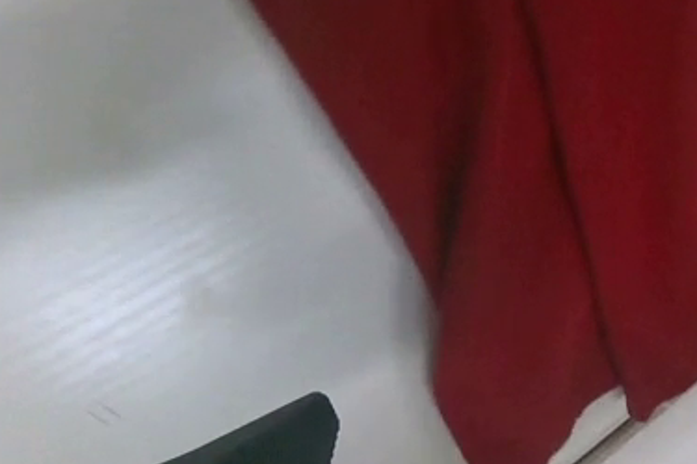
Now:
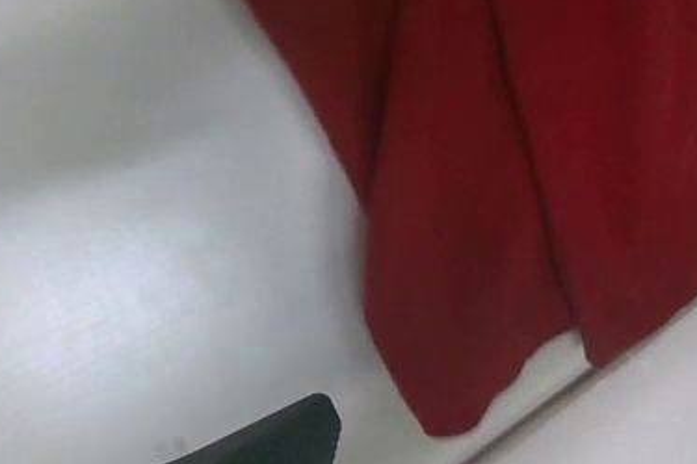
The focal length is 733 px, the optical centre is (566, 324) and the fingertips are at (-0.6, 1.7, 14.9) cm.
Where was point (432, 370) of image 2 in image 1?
[494, 438]
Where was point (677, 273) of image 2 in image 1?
out of view
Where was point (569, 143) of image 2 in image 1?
[616, 224]
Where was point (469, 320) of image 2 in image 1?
[526, 390]
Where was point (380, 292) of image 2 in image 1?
[447, 372]
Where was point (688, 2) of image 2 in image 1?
out of view
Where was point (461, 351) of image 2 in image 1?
[519, 419]
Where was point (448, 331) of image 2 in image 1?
[508, 402]
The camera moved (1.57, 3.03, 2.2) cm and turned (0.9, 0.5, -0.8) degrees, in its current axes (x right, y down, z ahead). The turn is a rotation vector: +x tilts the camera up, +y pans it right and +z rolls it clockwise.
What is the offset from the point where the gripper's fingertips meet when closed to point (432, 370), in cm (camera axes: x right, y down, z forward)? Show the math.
In image 1: (494, 438)
Lens distortion: small
Without the rotation = (494, 438) rotated by (-0.9, -0.5, 0.8) degrees = (486, 449)
Disparity in y = 449 - 370 = 79 px
Pixels from centre = 449 - 324 = 125 px
Depth = (focal length * move down - pixels from centre * move ahead) / disparity = (733 * 3.03 - 125 * 2.2) / 79 = (2220.99 - 275) / 79 = 1945.99 / 79 = 24.6 cm
Right of the camera = (x - centre x) * depth / focal length = (432 - 566) * 24.6 / 733 = -4.5 cm
Down from the camera = (y - centre y) * depth / focal length = (370 - 324) * 24.6 / 733 = 1.5 cm
From the fingertips = (right, down, depth) - fingertips = (-4.5, 1.5, 24.6) - (-0.6, 1.7, 14.9) = (-3.9, -0.2, 9.7) cm
Between the fingers? no
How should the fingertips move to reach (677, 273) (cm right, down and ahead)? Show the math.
In image 1: out of view, so can't triangulate
Depth by eye ≈ 30.4 cm
Right of the camera = (x - centre x) * depth / focal length = (677 - 566) * 30.4 / 733 = 4.6 cm
Down from the camera = (y - centre y) * depth / focal length = (273 - 324) * 30.4 / 733 = -2.1 cm
From the fingertips = (right, down, depth) - fingertips = (4.6, -2.1, 30.4) - (-0.6, 1.7, 14.9) = (5.2, -3.8, 15.5) cm
Between the fingers? no
